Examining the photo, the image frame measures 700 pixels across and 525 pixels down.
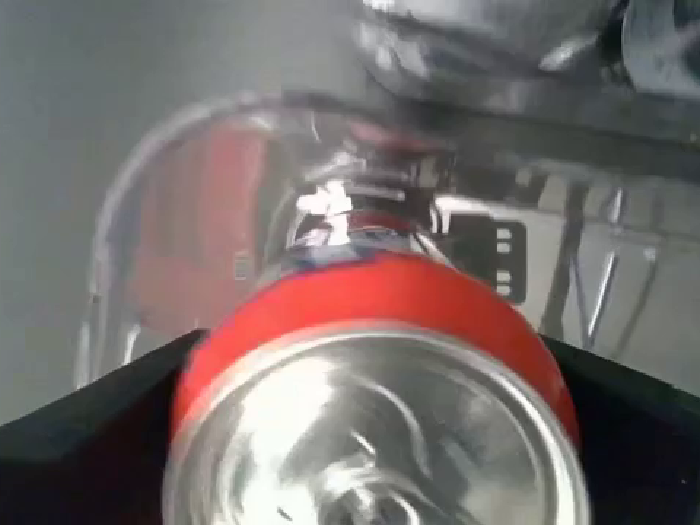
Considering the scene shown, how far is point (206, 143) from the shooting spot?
18.6 cm

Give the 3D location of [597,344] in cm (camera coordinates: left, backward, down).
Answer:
(-9.5, -18.4, 3.2)

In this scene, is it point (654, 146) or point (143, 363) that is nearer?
point (143, 363)

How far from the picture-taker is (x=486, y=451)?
0.06m

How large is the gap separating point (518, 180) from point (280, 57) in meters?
0.10

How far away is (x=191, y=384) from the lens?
0.226 ft

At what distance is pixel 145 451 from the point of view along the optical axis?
0.07m

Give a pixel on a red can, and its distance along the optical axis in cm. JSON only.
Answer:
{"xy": [371, 394], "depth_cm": 6.2}

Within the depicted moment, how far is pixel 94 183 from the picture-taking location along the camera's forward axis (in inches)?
7.58

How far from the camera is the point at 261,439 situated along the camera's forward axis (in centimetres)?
6.4

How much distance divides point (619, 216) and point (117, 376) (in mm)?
174

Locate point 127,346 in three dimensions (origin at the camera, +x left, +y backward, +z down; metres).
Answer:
(0.098, -0.203, 0.037)

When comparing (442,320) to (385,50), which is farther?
(385,50)

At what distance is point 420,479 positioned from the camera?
63 mm

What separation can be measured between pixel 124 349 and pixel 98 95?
0.352ft

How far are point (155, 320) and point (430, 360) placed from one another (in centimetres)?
16.8

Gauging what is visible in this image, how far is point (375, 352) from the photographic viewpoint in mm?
61

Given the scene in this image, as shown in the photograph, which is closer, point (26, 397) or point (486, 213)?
point (486, 213)
